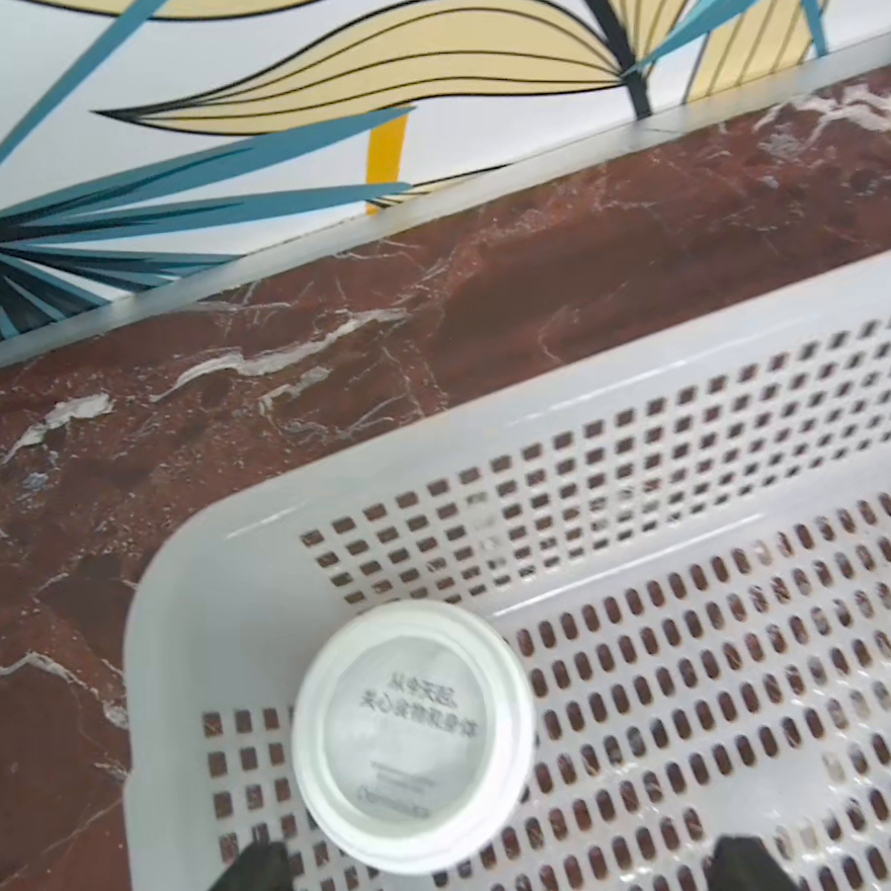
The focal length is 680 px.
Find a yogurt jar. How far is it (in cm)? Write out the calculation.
Location: (414, 701)
Edges: (293, 737), (533, 737)
Span in pixels = 533 − 293 = 240 px
Actual span ≈ 6.9 cm
Depth = focal length × actual span / span in pixels = 680 × 6.9 / 240 = 19.6 cm
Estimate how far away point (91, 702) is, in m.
0.291
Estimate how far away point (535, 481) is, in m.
0.225
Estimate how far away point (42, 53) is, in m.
0.264
